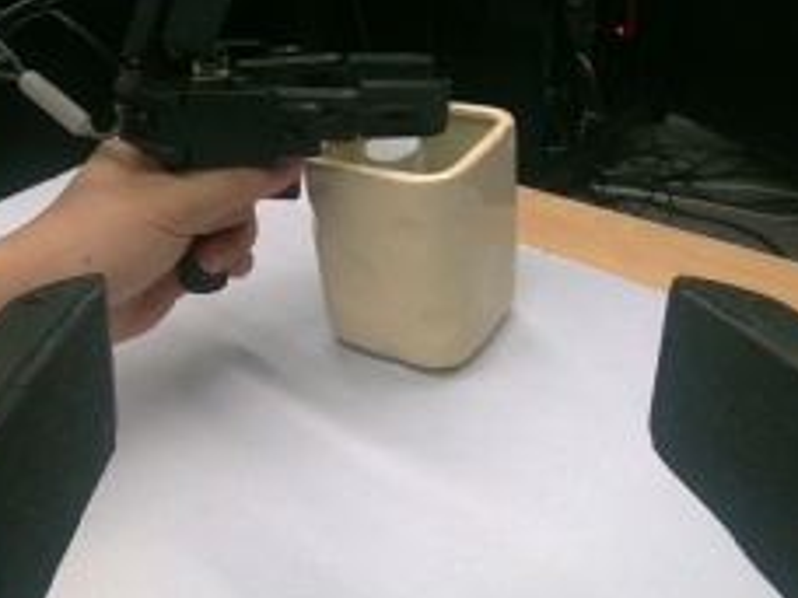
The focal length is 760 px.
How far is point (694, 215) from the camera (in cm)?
173.4
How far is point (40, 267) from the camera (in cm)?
30.3
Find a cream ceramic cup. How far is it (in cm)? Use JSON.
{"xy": [418, 208], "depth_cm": 31.7}
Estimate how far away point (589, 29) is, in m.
1.92
